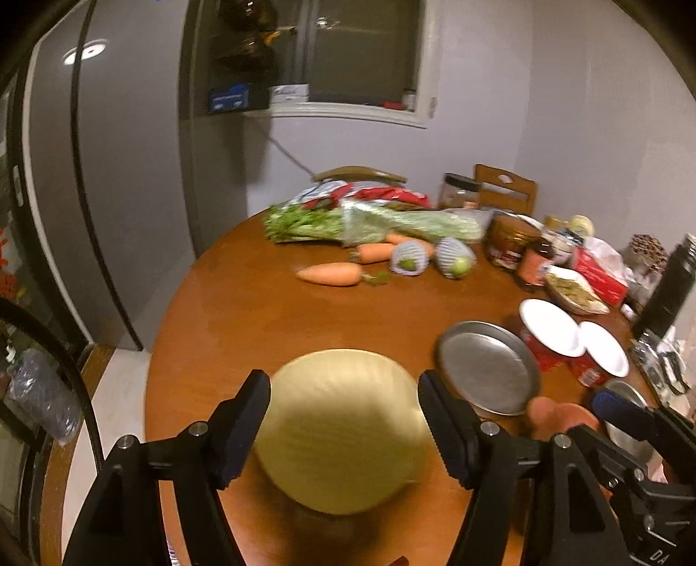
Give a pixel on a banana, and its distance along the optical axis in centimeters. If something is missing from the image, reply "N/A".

N/A

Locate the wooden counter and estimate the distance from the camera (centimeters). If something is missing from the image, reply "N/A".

column 261, row 313, 32.6 cm

